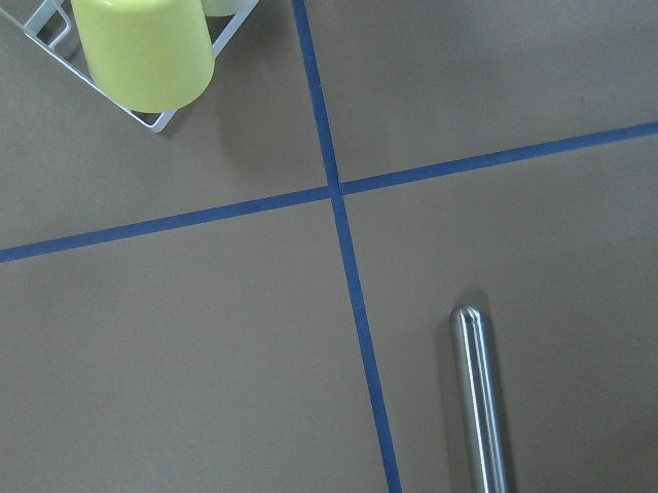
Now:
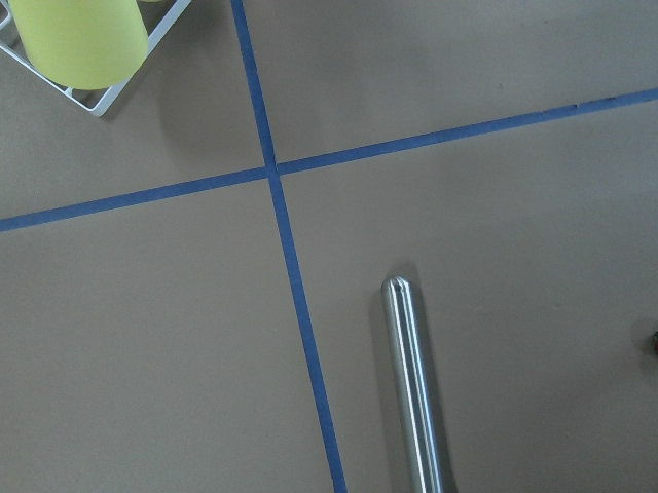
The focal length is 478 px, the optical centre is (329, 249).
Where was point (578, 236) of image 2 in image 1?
out of view
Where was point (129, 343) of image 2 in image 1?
[187, 367]
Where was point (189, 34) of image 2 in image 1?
[250, 45]
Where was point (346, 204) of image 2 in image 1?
[413, 227]
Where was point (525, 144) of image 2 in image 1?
[609, 163]
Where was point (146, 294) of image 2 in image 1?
[205, 317]
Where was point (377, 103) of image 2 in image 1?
[448, 118]
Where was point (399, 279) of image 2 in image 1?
[470, 310]
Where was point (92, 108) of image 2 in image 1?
[151, 124]
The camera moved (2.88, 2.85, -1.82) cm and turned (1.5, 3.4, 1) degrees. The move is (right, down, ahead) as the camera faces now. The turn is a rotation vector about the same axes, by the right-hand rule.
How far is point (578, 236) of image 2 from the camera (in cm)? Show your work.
Match in image 1: out of view, so can't triangulate
Depth ≈ 40.0 cm
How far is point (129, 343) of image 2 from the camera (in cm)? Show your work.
Match in image 1: (187, 367)
Lens distortion: small
Without the rotation = (187, 367) rotated by (-1.5, -3.4, -1) degrees = (157, 386)
Parallax in y = 386 − 343 = 43 px
Pixels from centre = 386 − 249 = 137 px
Depth = (focal length × move down − pixels from centre × move ahead) ÷ parallax = (478 × 2.85 − 137 × (-1.82)) ÷ 43 = (1362.3 − (-249.34)) ÷ 43 = 1611.64 ÷ 43 = 37.5 cm
